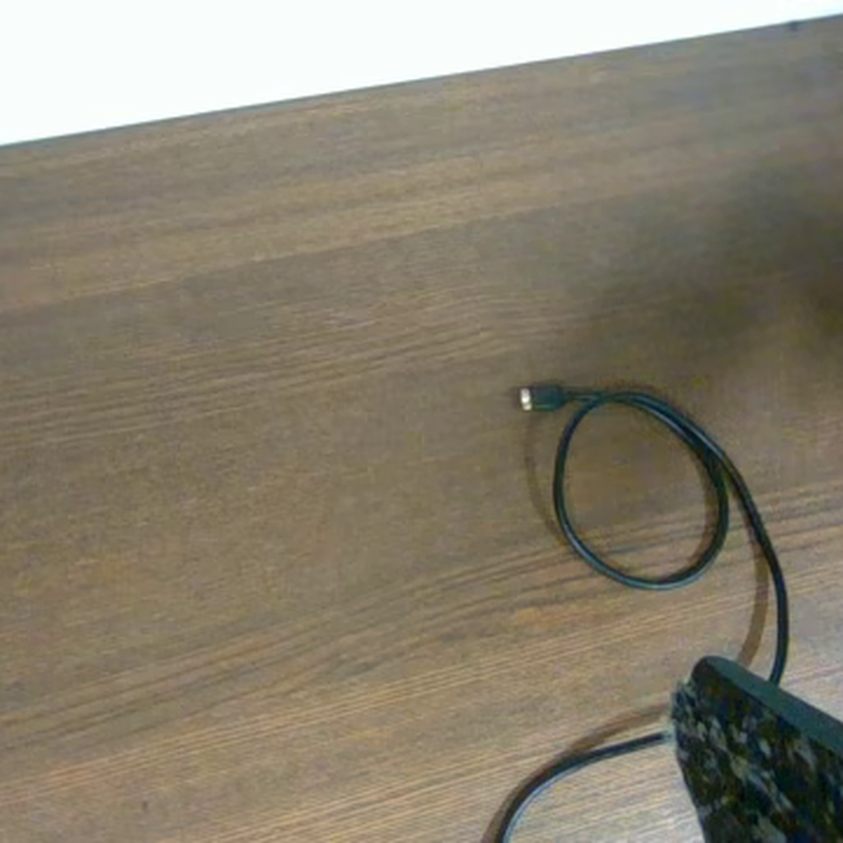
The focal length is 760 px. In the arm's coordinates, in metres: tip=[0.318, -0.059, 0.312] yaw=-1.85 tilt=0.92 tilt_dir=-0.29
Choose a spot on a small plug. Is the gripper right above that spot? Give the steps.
Small plug: at (542, 399)
Spot straight below the gripper: (312, 778)
Error right in the image ≈ 0.140 m
Error up in the image ≈ 0.221 m
Image right, in the arm's axes = (cos(yaw), sin(yaw)) = (cos(-1.85), sin(-1.85)) = (-0.276, -0.961)
Image up, in the arm's axes = (-sin(yaw), cos(yaw)) = (0.961, -0.276)
Move = error right × image right + error up × image up = 0.140 × (-0.276, -0.961) + 0.221 × (0.961, -0.276) = (0.174, -0.196) m
Target = tip + move = (0.318, -0.059) + (0.174, -0.196) = (0.492, -0.255) m
Distance to move = √(0.174² + (-0.196)²) = 0.262 m
Lined up (within 0.02 m)? 0.262 ≥ 0.02, so no
